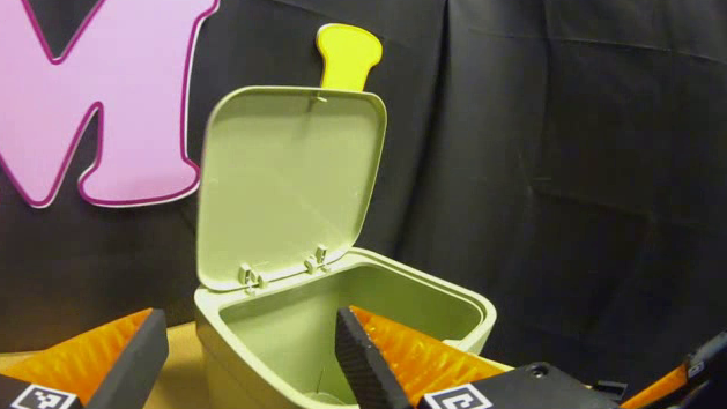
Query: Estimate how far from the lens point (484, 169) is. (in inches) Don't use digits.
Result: thirty-three inches
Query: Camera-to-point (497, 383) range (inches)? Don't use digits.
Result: three inches
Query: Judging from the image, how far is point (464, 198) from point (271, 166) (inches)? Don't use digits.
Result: twenty-six inches
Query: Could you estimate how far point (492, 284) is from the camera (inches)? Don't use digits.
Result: thirty-three inches
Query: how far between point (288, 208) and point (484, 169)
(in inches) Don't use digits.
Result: twenty-five inches
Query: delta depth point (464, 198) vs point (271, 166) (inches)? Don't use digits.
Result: twenty-two inches
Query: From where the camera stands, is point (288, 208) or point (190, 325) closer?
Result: point (288, 208)
